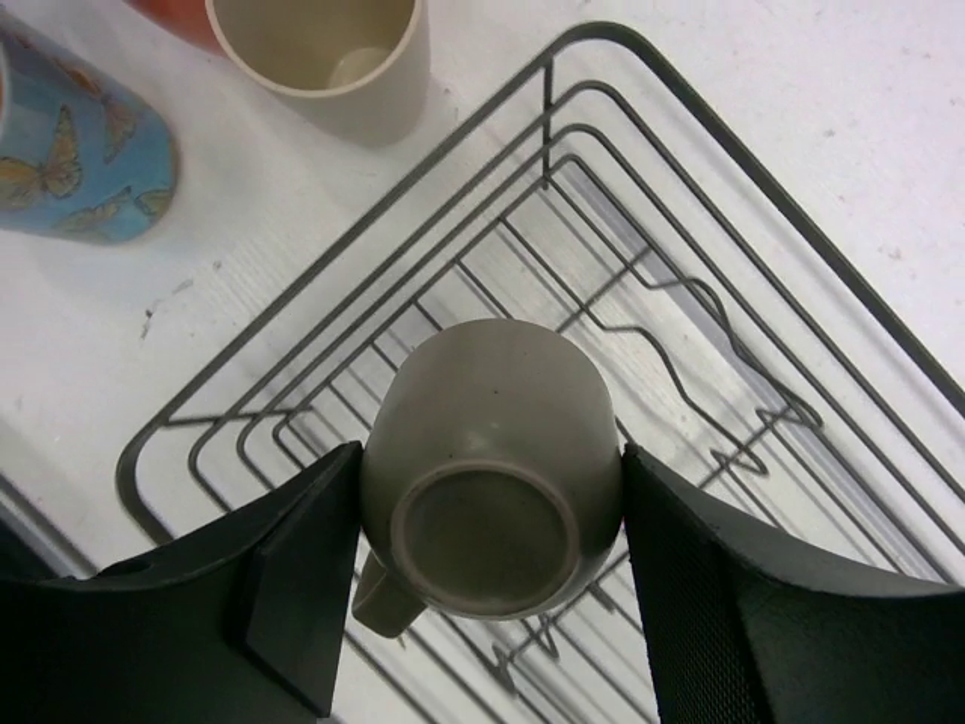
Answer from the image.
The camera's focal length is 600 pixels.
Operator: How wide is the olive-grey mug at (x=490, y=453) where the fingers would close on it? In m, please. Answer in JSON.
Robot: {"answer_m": 0.055}
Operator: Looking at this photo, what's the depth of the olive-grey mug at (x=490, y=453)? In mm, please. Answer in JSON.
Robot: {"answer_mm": 109}
